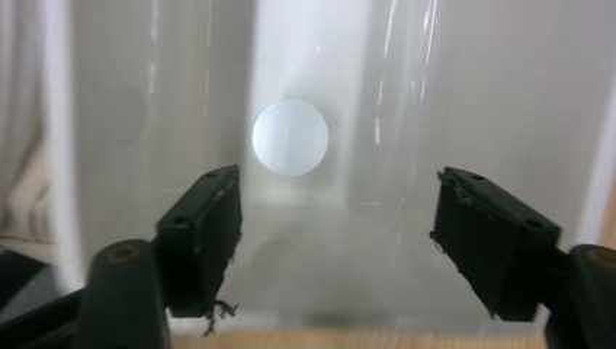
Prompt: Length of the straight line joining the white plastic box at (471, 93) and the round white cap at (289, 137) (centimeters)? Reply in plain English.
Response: Straight-line distance, the white plastic box at (471, 93) to the round white cap at (289, 137): 13.6 centimeters.

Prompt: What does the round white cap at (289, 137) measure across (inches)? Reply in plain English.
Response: For the round white cap at (289, 137), the width is 1.6 inches.

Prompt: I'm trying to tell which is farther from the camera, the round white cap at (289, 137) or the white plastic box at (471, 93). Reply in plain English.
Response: Of the round white cap at (289, 137) and the white plastic box at (471, 93), the one sitting further away is the white plastic box.

